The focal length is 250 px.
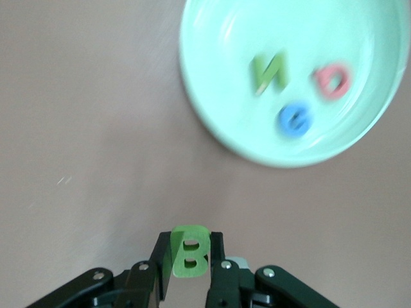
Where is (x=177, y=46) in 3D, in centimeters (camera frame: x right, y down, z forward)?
(-2.6, -9.5, 21.8)

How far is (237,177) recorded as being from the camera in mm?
246

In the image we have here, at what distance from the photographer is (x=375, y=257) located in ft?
0.930

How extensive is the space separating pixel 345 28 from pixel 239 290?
0.248 metres

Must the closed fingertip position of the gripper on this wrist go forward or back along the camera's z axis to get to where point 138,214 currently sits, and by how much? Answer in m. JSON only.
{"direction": "forward", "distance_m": 0.076}

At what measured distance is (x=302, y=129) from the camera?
23.3cm

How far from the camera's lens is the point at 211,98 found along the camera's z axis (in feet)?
0.714

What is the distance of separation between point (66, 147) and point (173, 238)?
0.455 feet

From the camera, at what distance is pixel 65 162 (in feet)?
0.730

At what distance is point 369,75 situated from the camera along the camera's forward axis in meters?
0.235

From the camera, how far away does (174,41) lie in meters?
0.217

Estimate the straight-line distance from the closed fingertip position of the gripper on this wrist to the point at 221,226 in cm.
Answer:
9.3

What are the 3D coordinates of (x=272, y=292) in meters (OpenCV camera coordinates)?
(0.026, 0.056, 0.099)

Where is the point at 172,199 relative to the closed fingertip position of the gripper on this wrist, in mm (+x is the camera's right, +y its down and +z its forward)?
(-23, -16, 77)

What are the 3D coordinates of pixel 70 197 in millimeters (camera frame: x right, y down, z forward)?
(-126, 39, 228)

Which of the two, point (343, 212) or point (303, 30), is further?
point (343, 212)

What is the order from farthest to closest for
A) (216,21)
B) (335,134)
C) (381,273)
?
(381,273) > (335,134) > (216,21)

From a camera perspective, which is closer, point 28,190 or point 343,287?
point 28,190

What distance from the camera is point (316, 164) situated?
0.254 meters

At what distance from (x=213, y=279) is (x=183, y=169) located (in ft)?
0.458

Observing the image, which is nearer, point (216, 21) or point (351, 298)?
point (216, 21)

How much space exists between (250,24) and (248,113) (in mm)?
79

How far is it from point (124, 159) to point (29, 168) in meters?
0.083

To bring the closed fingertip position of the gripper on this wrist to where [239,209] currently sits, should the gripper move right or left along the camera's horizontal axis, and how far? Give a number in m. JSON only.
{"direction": "right", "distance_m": 0.043}

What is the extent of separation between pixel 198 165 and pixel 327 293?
21.5cm

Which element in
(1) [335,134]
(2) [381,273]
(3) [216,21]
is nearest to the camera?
(3) [216,21]

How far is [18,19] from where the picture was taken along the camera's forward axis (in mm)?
199
